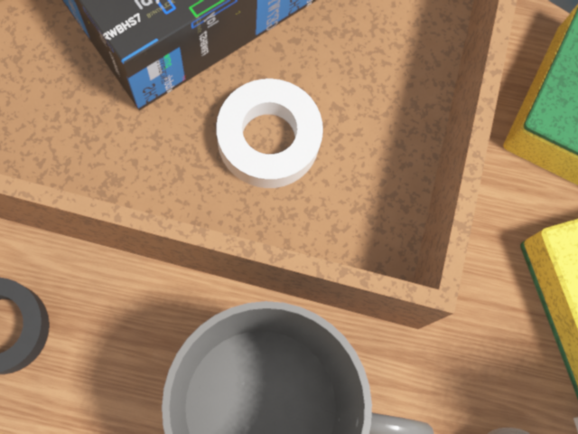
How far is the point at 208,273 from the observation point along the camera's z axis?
1.433 ft

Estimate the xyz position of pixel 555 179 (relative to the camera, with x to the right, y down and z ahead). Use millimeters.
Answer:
(159, -22, 464)

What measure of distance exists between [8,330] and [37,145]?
0.11m

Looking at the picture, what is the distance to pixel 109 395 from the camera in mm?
418

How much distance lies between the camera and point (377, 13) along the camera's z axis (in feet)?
1.58

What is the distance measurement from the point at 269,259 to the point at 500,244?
6.24 inches

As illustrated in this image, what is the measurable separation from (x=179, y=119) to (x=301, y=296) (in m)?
0.13

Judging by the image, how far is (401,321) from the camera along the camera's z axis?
16.74 inches

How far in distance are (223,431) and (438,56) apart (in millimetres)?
257

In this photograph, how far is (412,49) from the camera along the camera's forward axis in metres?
0.48

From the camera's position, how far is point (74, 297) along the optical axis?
42.9cm

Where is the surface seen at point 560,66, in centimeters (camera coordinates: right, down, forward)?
(15.3, -8.5, 43.8)

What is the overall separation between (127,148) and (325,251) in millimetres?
130

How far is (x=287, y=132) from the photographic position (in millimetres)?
458

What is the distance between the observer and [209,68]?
465 mm

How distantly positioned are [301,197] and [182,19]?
0.12 metres

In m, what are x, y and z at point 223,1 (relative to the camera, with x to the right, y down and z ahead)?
(-0.034, -0.113, 0.403)

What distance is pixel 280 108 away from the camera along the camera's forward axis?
0.45m
